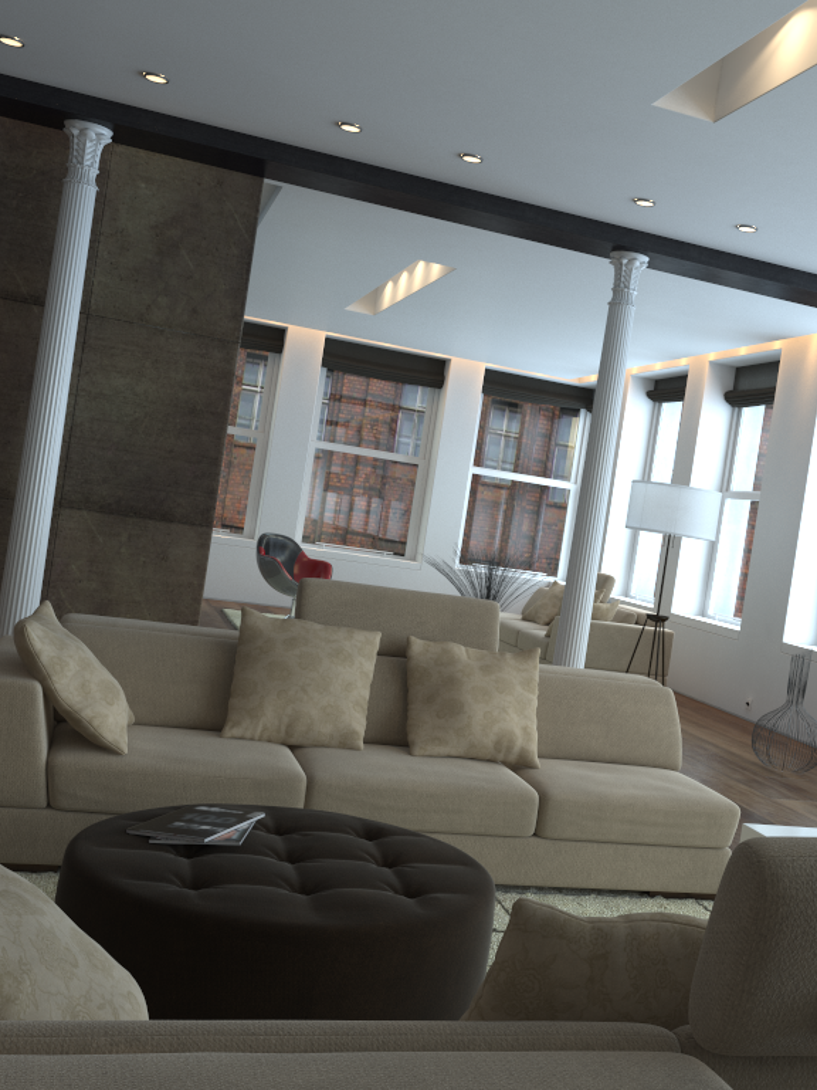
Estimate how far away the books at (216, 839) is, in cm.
321.9
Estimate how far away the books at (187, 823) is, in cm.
322.5
